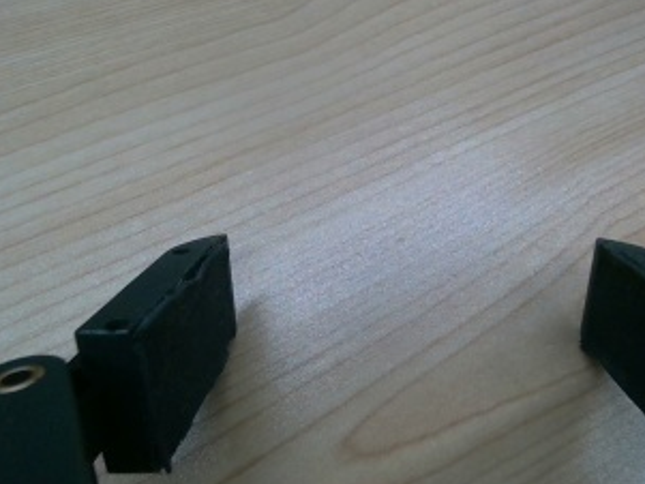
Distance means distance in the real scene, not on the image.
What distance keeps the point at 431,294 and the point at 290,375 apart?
0.123ft

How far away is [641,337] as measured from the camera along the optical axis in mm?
71

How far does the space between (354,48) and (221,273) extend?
9.6cm

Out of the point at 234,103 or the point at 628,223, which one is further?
the point at 234,103

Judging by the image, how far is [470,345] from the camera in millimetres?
103

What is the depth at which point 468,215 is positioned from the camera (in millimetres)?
118

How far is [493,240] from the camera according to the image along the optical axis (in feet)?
0.37

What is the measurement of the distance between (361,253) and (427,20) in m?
0.09

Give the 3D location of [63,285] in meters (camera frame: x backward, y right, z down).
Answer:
(-0.118, -0.062, 0.011)

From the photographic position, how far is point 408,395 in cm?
10.0

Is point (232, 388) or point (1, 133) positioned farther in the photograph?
point (1, 133)

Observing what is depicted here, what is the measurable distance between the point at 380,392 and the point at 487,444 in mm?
24

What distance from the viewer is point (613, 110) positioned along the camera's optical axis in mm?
129

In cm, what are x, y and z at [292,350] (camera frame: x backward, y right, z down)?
(-10.6, -0.6, 2.4)

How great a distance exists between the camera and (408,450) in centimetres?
9.5

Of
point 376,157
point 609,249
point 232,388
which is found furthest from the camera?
point 376,157

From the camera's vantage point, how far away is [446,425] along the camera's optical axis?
0.10 metres

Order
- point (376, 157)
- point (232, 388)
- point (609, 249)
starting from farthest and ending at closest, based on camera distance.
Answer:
point (376, 157) > point (232, 388) > point (609, 249)

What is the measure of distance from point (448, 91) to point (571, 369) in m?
0.09

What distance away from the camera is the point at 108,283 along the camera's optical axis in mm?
118

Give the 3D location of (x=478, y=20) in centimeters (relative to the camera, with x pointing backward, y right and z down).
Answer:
(-15.1, 5.3, -7.4)

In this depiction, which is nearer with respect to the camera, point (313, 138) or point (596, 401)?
point (596, 401)

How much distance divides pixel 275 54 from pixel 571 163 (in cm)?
9.6
